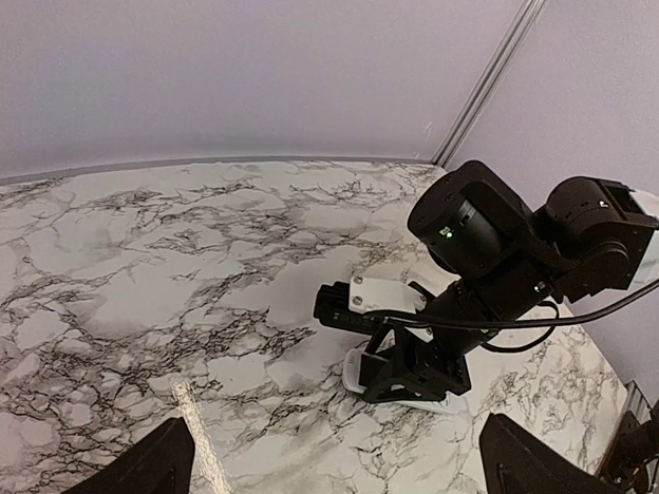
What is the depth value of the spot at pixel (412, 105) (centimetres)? Approximately 71.2 cm
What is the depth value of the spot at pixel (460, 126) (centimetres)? Approximately 82.5 cm
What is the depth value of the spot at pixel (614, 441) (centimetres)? Approximately 40.1 cm
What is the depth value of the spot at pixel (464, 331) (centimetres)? Approximately 26.1 cm
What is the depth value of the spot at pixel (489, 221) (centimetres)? Approximately 21.9 cm
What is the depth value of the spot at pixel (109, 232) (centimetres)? Approximately 37.2 cm
